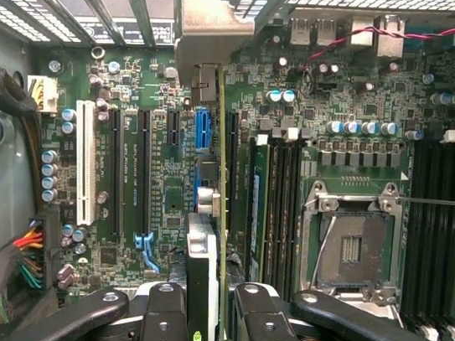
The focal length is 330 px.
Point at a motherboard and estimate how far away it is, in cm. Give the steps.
Pixel: (322, 135)
Opposite edges: (43, 169), (411, 169)
Apparent span = 411 - 43 = 368 px
Physical span ≈ 26.9 cm
Distance from the camera = focal length · physical span / apparent span = 330 · 26.9 / 368 = 24.1 cm
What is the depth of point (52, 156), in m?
0.228
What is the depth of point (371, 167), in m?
0.242
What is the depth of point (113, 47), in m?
0.228
